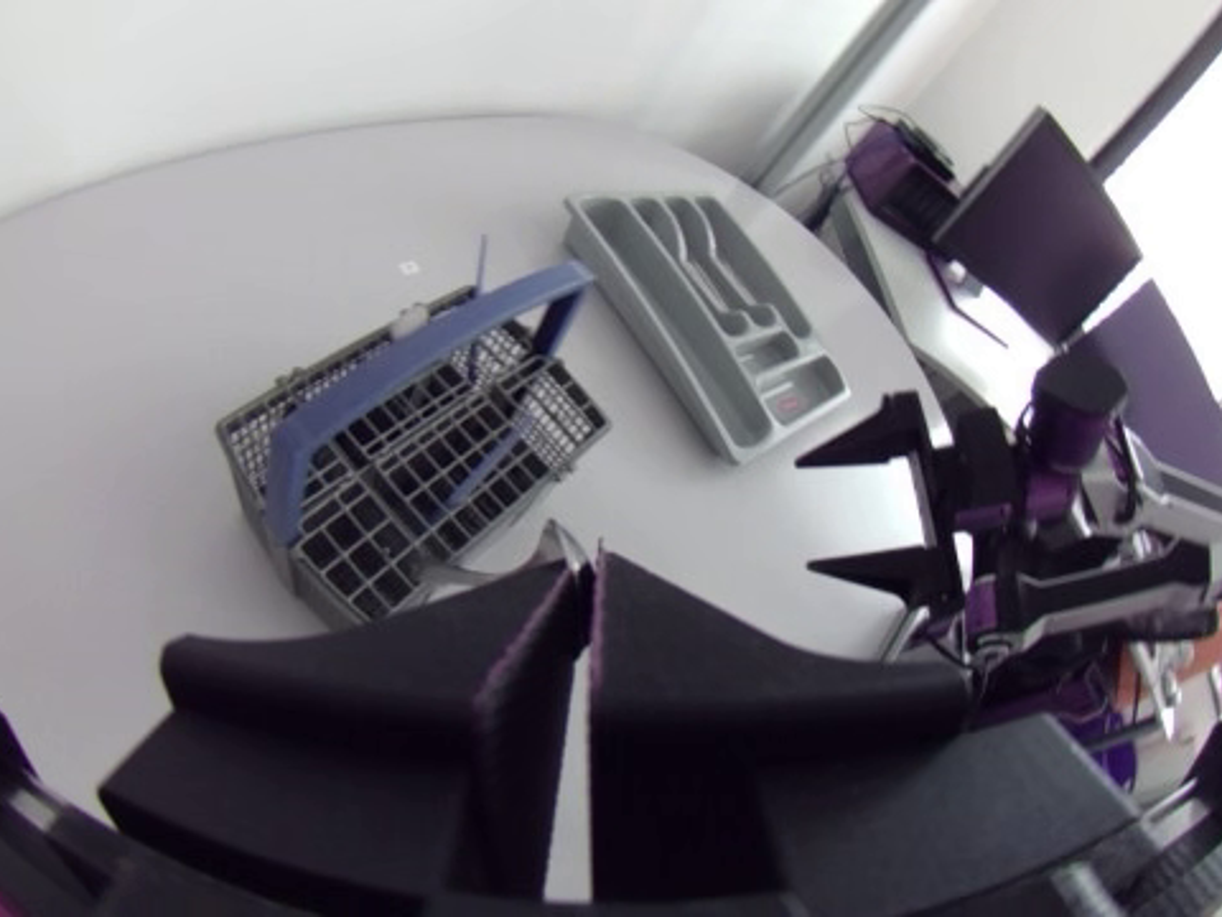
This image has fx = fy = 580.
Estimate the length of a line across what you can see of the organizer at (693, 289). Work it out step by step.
Actual size ≈ 35.9 cm
Opposite edges: (626, 198), (794, 429)
Size in the image = √((794 − 626)² + (429 − 198)²) = 286 px
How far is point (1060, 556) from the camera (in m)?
0.900
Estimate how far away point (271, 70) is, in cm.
48.5
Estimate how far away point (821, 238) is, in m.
1.607
